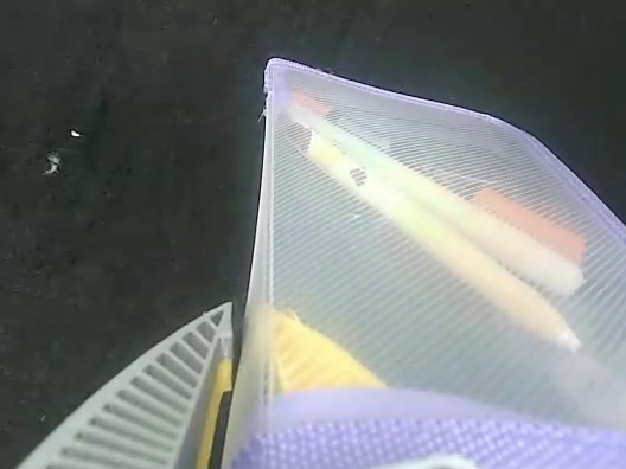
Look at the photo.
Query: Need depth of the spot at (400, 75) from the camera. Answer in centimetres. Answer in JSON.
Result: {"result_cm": 26.1}
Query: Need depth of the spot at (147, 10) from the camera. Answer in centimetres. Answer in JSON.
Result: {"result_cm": 24.6}
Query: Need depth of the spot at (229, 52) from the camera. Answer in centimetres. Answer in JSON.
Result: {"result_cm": 25.2}
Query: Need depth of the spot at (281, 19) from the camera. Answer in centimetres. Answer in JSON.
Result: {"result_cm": 25.4}
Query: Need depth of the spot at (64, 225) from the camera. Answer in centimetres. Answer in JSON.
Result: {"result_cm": 24.8}
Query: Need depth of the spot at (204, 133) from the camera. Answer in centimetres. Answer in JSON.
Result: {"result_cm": 25.2}
